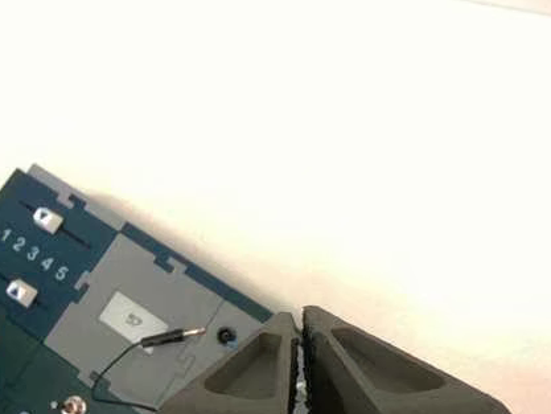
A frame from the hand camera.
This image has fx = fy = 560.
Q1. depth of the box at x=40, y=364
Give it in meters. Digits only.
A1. 0.403

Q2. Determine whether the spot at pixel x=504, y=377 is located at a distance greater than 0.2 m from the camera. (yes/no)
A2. Yes.

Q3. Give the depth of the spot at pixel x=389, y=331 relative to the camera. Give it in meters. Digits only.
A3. 0.465

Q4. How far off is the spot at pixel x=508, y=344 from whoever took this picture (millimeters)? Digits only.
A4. 451

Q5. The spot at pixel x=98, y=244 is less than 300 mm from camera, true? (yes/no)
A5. No.

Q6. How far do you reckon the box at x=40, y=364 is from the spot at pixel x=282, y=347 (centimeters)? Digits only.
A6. 35.4

